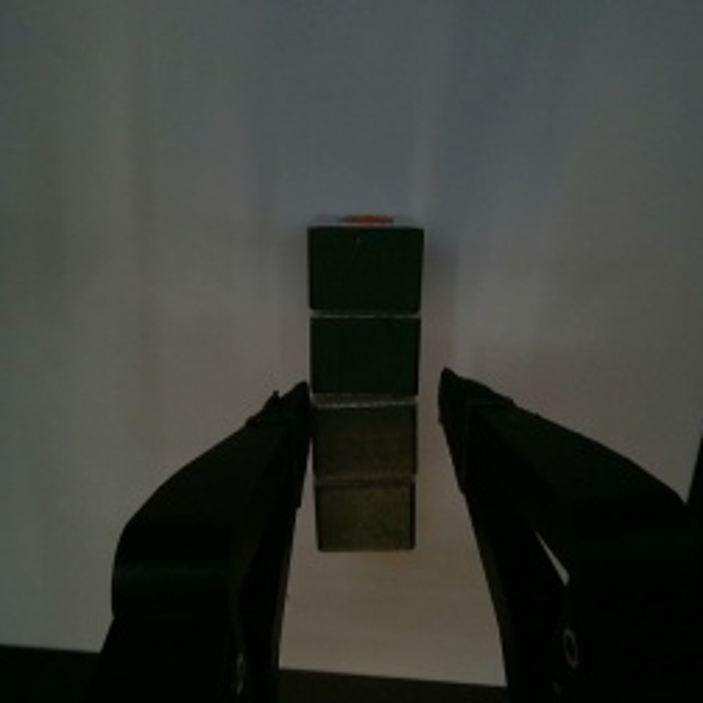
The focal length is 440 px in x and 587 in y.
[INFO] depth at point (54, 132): 196 mm
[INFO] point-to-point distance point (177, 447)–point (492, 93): 191 mm
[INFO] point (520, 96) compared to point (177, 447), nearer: point (520, 96)
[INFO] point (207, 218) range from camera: 197 mm
